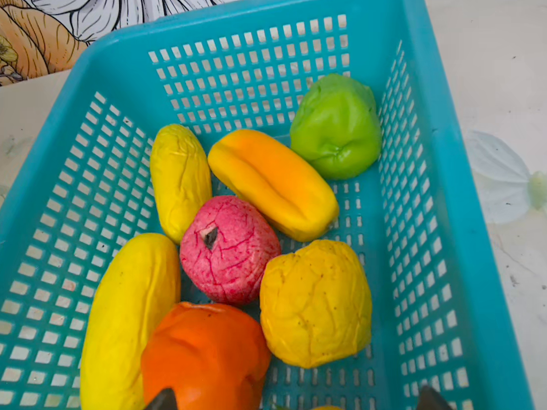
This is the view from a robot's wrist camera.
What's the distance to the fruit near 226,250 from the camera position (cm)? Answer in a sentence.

I'd say 20.8cm.

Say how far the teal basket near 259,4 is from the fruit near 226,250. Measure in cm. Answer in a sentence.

I get 17.3cm.

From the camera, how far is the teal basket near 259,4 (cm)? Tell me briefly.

Around 25.3cm.

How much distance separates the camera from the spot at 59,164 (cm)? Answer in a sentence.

The depth is 24.7cm.

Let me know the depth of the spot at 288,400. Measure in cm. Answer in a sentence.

The spot at 288,400 sits about 21.1cm away.

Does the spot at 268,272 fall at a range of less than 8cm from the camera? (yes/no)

no

